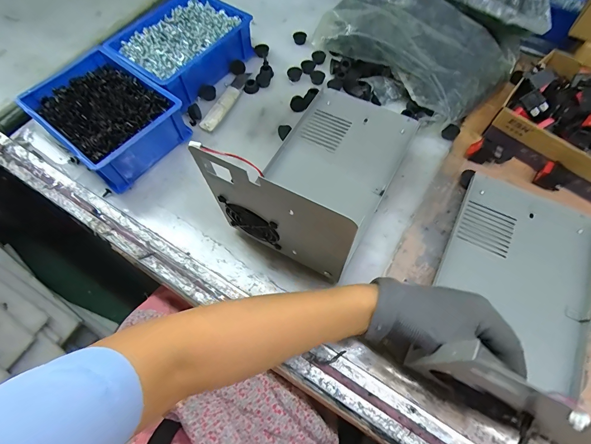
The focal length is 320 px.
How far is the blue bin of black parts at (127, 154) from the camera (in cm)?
46.6
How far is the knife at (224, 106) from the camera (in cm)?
50.9
